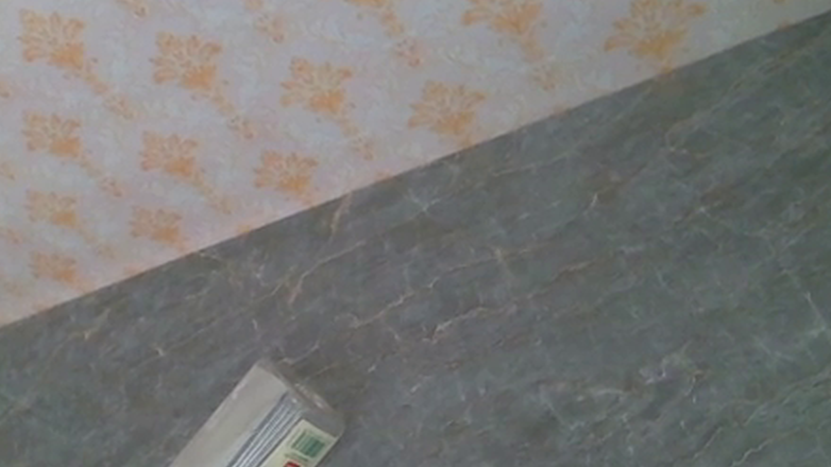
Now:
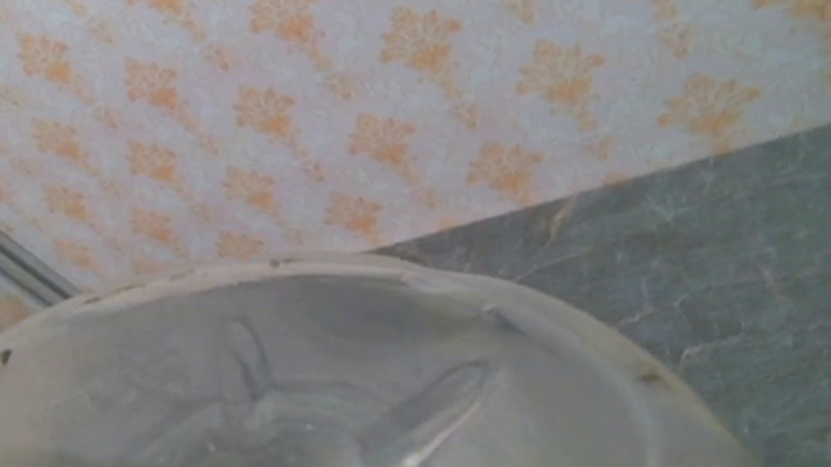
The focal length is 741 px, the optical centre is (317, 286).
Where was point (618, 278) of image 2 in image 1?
[385, 267]
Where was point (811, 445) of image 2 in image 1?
[528, 396]
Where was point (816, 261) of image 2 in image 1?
[534, 239]
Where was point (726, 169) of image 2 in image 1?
[468, 162]
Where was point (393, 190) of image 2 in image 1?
[190, 200]
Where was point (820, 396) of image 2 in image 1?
[535, 354]
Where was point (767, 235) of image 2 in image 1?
[499, 219]
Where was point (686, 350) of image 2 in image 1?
[438, 326]
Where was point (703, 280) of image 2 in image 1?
[451, 263]
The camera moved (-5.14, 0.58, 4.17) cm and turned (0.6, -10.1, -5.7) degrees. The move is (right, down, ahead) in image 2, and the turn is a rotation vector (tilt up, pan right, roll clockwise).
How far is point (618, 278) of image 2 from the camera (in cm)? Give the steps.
Match in image 1: (385, 267)
Lens distortion: small
With the camera's turn undone = (385, 267) rotated by (-0.6, 10.1, 5.7) degrees = (521, 288)
Disparity in x = 521 - 618 = -97 px
Pixels from centre = 521 - 317 = 204 px
Depth = (focal length * move right - pixels from centre * move ahead) / disparity = (741 * (-5.14) - 204 * 4.17) / (-97) = (-3808.74 - 850.68) / (-97) = -4659.42 / (-97) = 48.0 cm
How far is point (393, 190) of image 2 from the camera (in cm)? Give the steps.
Match in image 1: (190, 200)
Lens distortion: small
With the camera's turn undone = (190, 200) rotated by (-0.6, 10.1, 5.7) degrees = (330, 203)
Disparity in x = 330 - 393 = -63 px
Pixels from centre = 330 - 317 = 13 px
Depth = (focal length * move right - pixels from centre * move ahead) / disparity = (741 * (-5.14) - 13 * 4.17) / (-63) = (-3808.74 - 54.21) / (-63) = -3862.95 / (-63) = 61.3 cm
